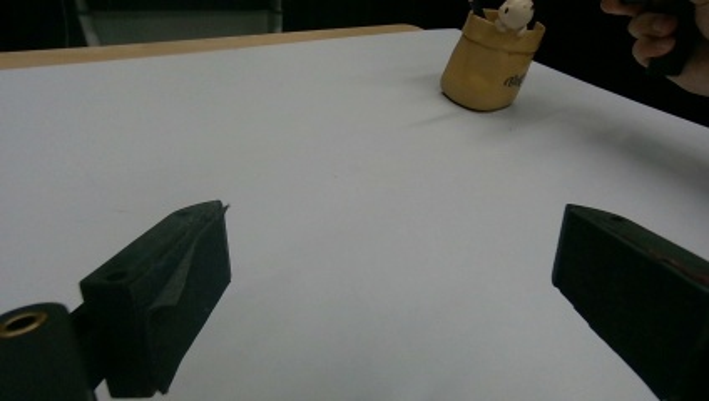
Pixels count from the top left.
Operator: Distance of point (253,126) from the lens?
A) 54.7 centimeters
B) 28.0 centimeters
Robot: B) 28.0 centimeters
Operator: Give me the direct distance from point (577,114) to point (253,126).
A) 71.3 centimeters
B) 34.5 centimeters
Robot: B) 34.5 centimeters
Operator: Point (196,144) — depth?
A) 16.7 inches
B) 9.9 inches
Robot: B) 9.9 inches
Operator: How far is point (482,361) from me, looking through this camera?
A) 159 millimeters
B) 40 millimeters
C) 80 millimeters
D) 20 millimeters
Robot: A) 159 millimeters
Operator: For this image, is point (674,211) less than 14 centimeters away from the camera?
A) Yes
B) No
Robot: B) No
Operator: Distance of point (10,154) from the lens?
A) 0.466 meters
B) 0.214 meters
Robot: B) 0.214 meters
